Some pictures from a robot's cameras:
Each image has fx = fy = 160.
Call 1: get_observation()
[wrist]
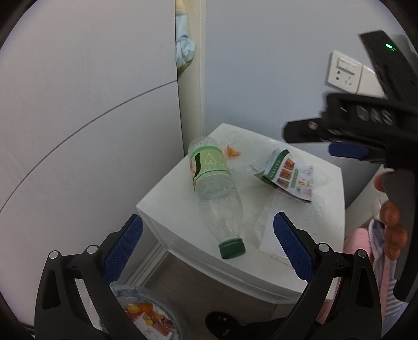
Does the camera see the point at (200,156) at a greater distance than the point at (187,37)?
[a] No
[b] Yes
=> a
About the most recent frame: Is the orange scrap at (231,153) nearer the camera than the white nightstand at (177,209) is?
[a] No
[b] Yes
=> a
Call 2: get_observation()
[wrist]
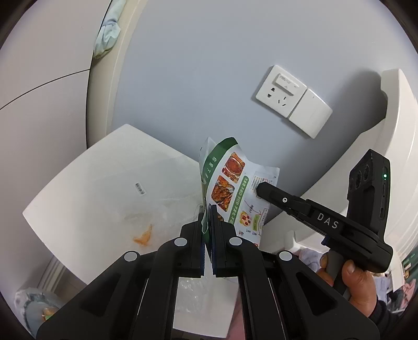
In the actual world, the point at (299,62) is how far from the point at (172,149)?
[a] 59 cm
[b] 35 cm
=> b
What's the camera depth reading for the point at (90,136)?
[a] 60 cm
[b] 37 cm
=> b
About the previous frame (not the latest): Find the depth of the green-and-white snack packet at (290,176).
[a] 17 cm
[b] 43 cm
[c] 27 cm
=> c
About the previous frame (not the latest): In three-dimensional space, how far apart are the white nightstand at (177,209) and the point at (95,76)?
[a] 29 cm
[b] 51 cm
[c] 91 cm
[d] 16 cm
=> a
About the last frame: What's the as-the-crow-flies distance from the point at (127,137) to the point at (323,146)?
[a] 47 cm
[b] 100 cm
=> a
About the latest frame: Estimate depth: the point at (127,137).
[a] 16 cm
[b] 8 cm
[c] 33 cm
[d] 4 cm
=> c
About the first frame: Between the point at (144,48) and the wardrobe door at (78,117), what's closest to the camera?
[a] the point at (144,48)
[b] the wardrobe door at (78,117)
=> b
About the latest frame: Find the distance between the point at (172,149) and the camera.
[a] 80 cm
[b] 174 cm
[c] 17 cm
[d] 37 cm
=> d
